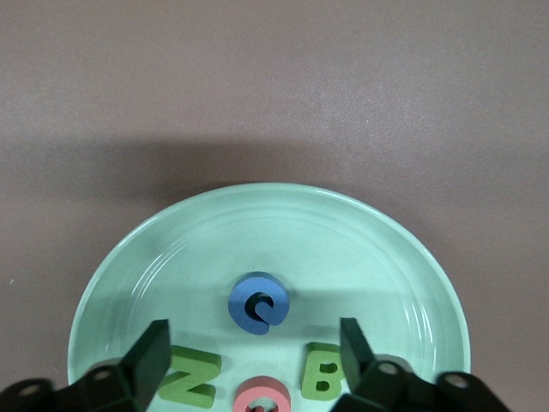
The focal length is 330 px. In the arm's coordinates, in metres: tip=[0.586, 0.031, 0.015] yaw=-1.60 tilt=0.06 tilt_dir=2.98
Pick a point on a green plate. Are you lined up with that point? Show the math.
Green plate: at (346, 262)
Where the gripper would land: (255, 318)
Gap right in the image ~ 0.047 m
Gap up in the image ~ 0.028 m
Image right, in the arm's axes = (cos(yaw), sin(yaw)) = (cos(-1.60), sin(-1.60)) = (-0.029, -1.000)
Image up, in the arm's axes = (-sin(yaw), cos(yaw)) = (1.000, -0.029)
Move = gap right * image right + gap up * image up = 0.047 * (-0.029, -1.000) + 0.028 * (1.000, -0.029) = (0.027, -0.048) m
Goal = tip + move = (0.586, 0.031) + (0.027, -0.048) = (0.613, -0.017) m
Distance to move = sqrt(0.027**2 + (-0.048)**2) = 0.055 m
Lined up (within 0.02 m)? 0.055 >= 0.02, so no
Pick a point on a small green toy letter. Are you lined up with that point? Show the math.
Small green toy letter: at (197, 366)
Where the gripper would land: (255, 318)
Gap right in the image ~ -0.032 m
Gap up in the image ~ -0.028 m
Image right, in the arm's axes = (cos(yaw), sin(yaw)) = (cos(-1.60), sin(-1.60)) = (-0.029, -1.000)
Image up, in the arm's axes = (-sin(yaw), cos(yaw)) = (1.000, -0.029)
Move = gap right * image right + gap up * image up = -0.032 * (-0.029, -1.000) + (-0.028) * (1.000, -0.029) = (-0.027, 0.033) m
Goal = tip + move = (0.586, 0.031) + (-0.027, 0.033) = (0.559, 0.064) m
Distance to move = sqrt((-0.027)**2 + 0.033**2) = 0.043 m
Lined up (within 0.02 m)? 0.043 >= 0.02, so no
